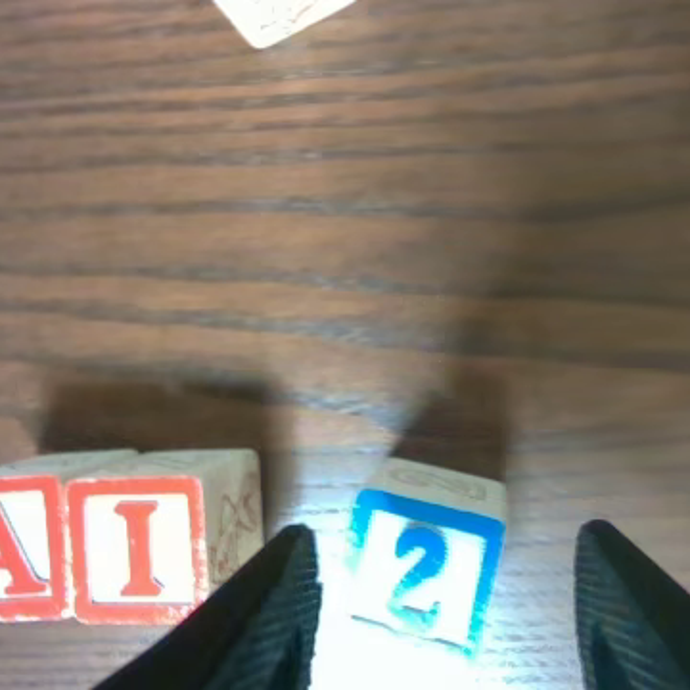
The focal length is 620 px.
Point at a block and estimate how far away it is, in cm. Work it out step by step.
Location: (165, 508)
Edges: (72, 543), (261, 532)
Size in the image = √((261 - 72)² + (543 - 532)²) = 189 px
Real size ≈ 4.0 cm
Depth = focal length · real size / size in the image = 620 · 4.0 / 189 = 13.1 cm
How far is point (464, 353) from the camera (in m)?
0.150
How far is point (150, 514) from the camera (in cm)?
12.5
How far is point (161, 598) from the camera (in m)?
0.125
